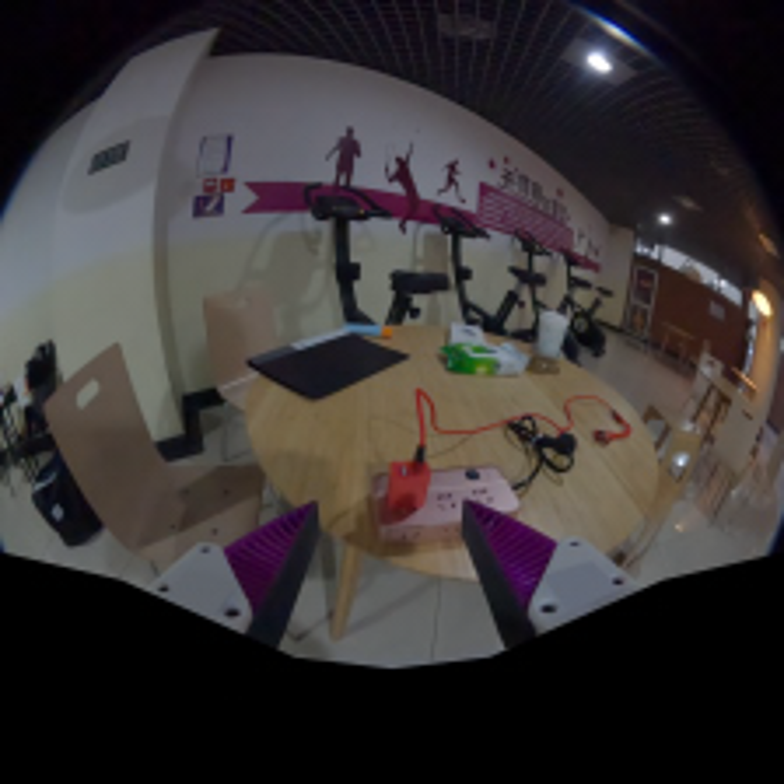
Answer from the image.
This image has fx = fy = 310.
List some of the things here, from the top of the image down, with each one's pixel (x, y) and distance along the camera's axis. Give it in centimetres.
- black exercise bike: [348, 204], 153.0 cm
- black exercise bike: [456, 225], 212.9 cm
- wooden chair: [239, 323], 127.9 cm
- black exercise bike: [586, 327], 386.5 cm
- black mat: [327, 369], 64.3 cm
- black power cord: [554, 453], 43.7 cm
- red charger: [407, 481], 28.4 cm
- pink power strip: [446, 491], 32.0 cm

